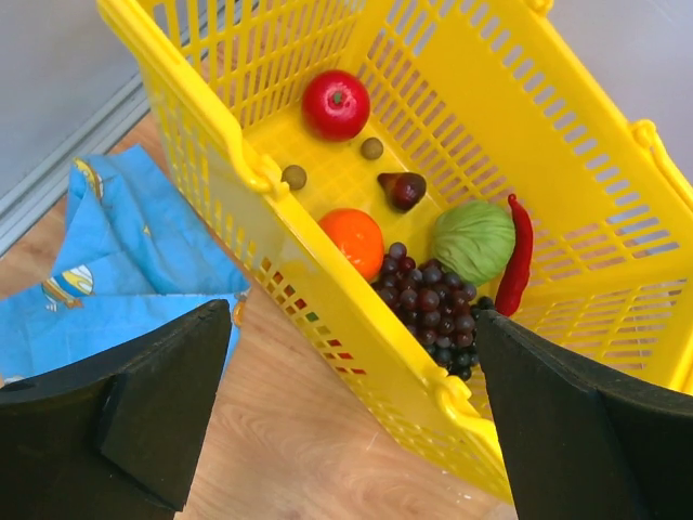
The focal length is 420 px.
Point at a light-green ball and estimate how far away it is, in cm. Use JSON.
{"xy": [474, 232], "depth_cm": 45.8}
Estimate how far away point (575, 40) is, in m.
0.520
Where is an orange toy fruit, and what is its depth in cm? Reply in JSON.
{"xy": [352, 230], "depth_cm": 43.1}
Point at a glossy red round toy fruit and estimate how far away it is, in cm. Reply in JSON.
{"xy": [336, 98], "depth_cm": 45.7}
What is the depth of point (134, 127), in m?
0.440
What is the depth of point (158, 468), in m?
0.097
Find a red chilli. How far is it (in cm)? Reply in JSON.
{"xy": [515, 278], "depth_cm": 50.6}
